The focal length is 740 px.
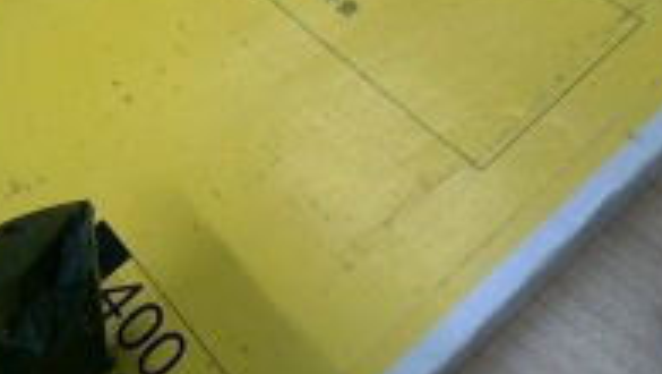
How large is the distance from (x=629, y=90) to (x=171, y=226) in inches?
2.66

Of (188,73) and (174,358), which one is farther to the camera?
(188,73)

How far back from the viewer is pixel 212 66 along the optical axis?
0.386 feet

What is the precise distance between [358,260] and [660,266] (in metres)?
0.045

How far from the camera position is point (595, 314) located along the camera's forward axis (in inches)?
4.14

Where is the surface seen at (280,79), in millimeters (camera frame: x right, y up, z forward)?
(-8, 16, 114)

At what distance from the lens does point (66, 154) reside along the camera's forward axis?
10.1cm

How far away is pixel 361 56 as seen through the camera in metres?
0.113

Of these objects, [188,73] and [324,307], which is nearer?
[324,307]

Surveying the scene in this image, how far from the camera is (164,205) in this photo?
0.354 ft

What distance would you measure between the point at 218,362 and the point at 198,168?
3.0 cm

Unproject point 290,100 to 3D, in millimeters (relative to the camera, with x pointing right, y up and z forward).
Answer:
(-6, 13, 112)

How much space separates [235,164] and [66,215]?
32mm

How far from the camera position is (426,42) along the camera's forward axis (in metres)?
0.112

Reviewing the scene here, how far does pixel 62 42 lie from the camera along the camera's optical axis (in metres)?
0.114

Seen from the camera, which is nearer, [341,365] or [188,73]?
[341,365]

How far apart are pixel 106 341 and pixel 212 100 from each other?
3.9cm

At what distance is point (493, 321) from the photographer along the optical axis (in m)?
0.095

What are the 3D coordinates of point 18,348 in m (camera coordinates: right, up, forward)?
(-0.028, -0.015, 0.067)

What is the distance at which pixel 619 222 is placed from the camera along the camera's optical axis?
11.1 centimetres

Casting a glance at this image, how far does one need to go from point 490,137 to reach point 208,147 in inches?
1.63
